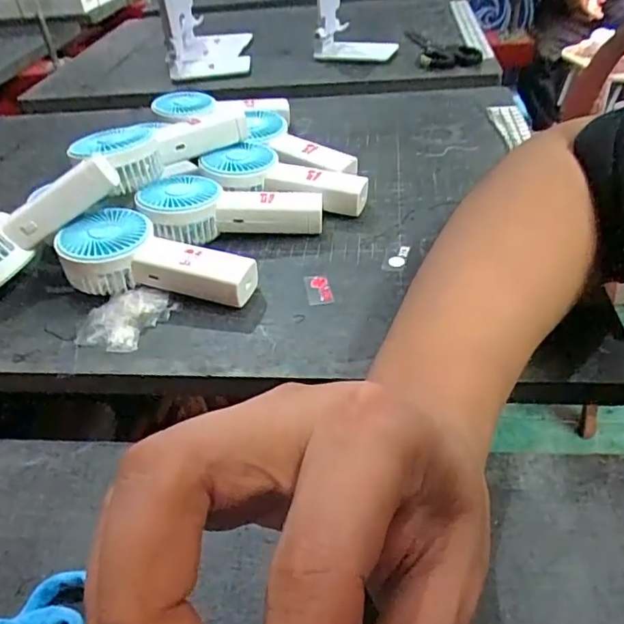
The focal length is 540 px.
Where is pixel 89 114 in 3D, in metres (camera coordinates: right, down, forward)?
(-0.283, -0.252, 0.692)

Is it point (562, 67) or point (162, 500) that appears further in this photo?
point (562, 67)

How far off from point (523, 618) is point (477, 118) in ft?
1.56

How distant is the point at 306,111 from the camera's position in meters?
0.61

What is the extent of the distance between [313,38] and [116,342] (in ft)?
1.95

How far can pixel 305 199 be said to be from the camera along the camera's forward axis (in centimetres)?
40.9

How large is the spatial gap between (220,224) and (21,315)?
0.15 meters

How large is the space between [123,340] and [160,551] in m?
0.26

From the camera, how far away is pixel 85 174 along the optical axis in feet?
1.17

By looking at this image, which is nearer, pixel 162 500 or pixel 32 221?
pixel 162 500

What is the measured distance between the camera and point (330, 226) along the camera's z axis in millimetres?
419

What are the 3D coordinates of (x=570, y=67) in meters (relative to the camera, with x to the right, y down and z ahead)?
(0.957, -0.906, 2.010)

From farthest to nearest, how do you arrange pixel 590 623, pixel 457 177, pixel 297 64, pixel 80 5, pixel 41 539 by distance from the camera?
pixel 80 5, pixel 297 64, pixel 457 177, pixel 41 539, pixel 590 623

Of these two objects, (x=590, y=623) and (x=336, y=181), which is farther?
(x=336, y=181)

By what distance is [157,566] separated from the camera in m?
0.10

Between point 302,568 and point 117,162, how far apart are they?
13.82 inches

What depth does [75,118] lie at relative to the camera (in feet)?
2.27

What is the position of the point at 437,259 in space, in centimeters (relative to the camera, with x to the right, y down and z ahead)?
(6.6, -2.8, 28.3)

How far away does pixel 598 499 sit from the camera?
236mm

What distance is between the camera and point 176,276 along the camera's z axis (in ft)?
1.17

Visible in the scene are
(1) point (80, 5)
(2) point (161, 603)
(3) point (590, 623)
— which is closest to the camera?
(2) point (161, 603)

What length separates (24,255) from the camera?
1.214 feet

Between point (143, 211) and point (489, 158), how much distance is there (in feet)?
1.01
